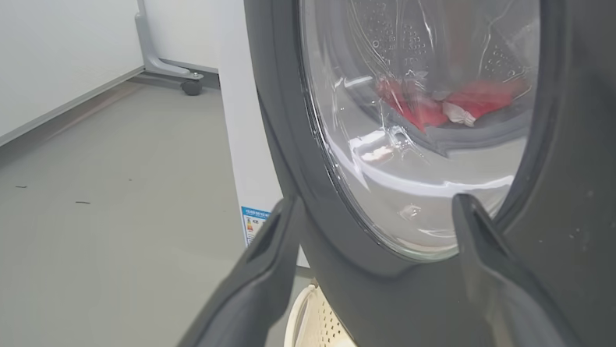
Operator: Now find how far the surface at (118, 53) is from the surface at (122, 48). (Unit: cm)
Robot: That's roughly 2 centimeters.
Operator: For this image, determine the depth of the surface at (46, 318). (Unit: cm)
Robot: I'd say 55 centimeters.
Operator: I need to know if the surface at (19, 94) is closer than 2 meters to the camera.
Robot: yes
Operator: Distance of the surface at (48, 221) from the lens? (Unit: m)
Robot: Depth: 0.67 meters.
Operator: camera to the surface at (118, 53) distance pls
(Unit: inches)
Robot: That's 43 inches.
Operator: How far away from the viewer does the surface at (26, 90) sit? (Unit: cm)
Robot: Its depth is about 90 centimeters.
